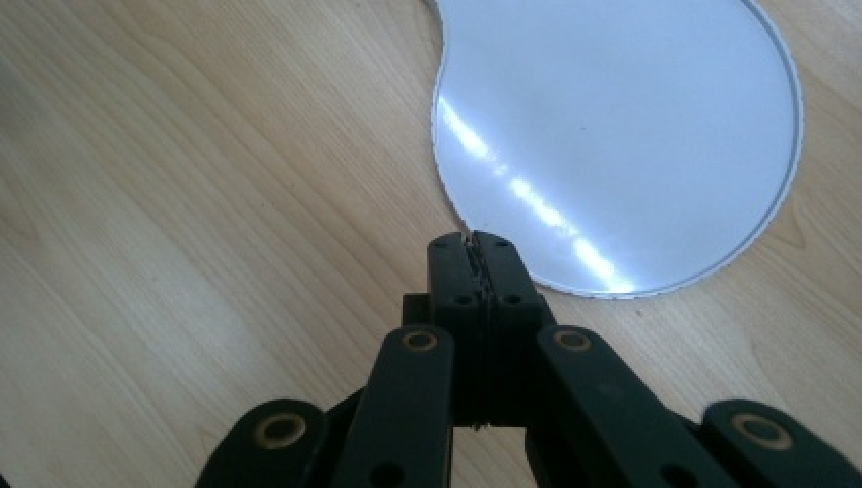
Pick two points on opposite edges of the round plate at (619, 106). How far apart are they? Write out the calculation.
True size ≈ 16.6 cm
Opposite edges: (436, 148), (799, 148)
Apparent size = 799 - 436 = 363 px
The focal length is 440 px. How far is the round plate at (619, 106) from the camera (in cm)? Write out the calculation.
Distance = focal length · true size / apparent size = 440 · 16.6 / 363 = 20.1 cm
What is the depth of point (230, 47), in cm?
23.7
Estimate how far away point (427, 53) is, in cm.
22.8
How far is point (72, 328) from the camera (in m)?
0.24
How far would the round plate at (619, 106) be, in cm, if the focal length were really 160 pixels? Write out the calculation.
Distance = focal length · true size / apparent size = 160 · 16.6 / 363 = 7.3 cm
